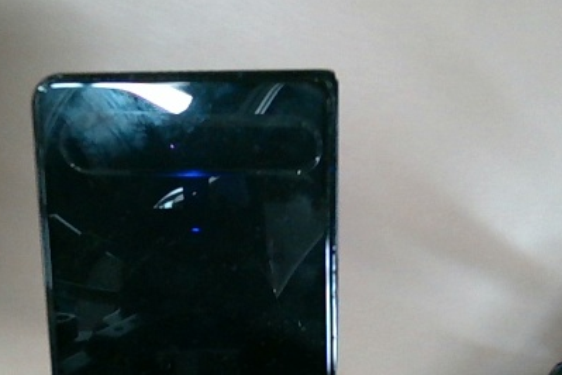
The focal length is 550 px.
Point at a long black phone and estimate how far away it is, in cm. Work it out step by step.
Position in the image: (190, 329)
Edge pixels: (48, 312), (335, 312)
Apparent size = 335 - 48 = 287 px
True size: about 7.0 cm
Distance = focal length * true size / apparent size = 550 * 7.0 / 287 = 13.4 cm
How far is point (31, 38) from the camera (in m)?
0.23
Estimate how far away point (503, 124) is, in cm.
38.0
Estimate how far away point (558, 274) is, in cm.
49.2
